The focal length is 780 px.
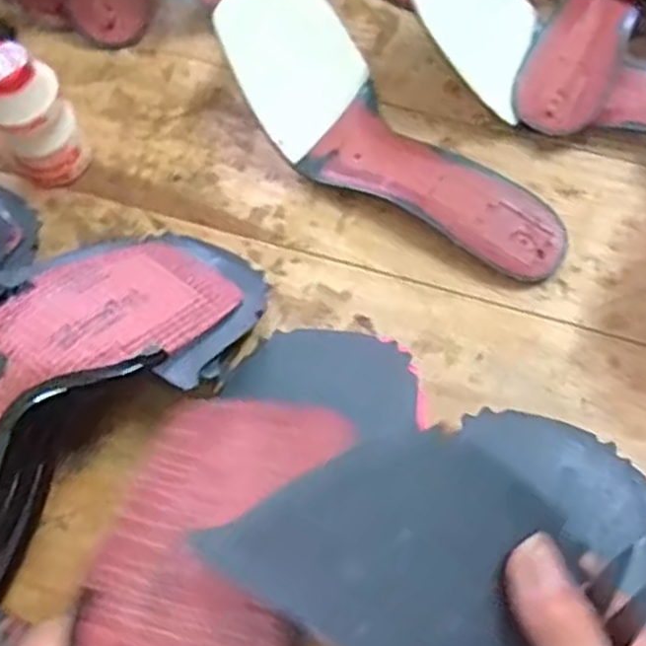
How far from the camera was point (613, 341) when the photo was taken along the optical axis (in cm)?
42.8

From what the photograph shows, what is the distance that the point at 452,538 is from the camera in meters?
0.271

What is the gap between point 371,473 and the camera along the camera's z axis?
0.878ft

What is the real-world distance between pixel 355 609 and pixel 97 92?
1.301ft

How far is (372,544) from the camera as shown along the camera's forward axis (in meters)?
0.264

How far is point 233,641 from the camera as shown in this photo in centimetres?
25.1

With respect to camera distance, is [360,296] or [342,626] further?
[360,296]

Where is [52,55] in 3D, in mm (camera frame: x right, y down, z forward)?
(-181, -179, 534)

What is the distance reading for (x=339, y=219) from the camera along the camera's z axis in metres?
0.472

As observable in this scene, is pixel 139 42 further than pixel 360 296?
Yes

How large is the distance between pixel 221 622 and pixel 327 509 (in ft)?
0.167

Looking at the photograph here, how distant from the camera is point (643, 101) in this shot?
0.482 meters

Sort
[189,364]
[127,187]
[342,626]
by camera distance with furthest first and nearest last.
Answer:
[127,187], [189,364], [342,626]

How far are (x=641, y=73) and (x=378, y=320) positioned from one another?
22.9 cm

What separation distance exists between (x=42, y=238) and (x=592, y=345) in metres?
0.327

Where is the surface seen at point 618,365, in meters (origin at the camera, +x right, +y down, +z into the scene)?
(0.162, 0.023, 0.422)

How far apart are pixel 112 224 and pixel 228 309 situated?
4.66 inches

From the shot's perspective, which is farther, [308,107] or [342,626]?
[308,107]

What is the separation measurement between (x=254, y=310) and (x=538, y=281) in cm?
16.4

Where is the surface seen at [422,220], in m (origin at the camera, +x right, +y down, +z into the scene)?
(0.059, -0.060, 0.461)

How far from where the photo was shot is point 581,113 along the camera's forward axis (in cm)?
48.4

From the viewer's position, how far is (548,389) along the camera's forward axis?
0.421 m

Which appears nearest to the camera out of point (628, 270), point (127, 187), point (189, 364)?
point (189, 364)
